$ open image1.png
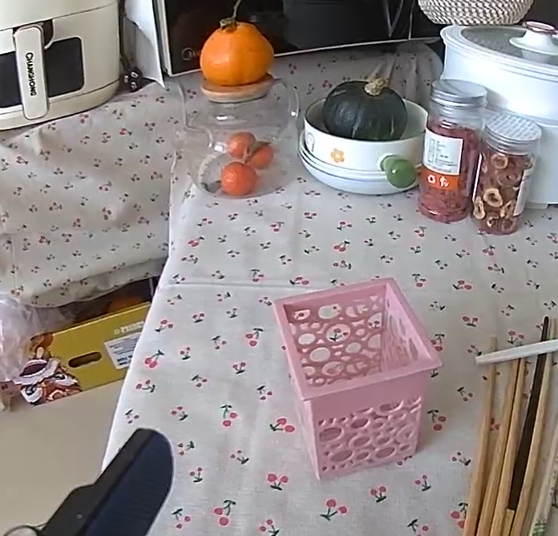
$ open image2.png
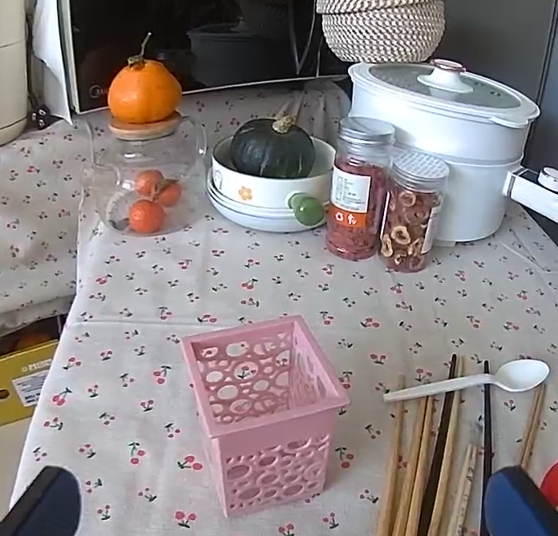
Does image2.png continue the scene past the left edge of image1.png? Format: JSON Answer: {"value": "no"}
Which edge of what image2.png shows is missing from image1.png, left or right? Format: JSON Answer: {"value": "right"}
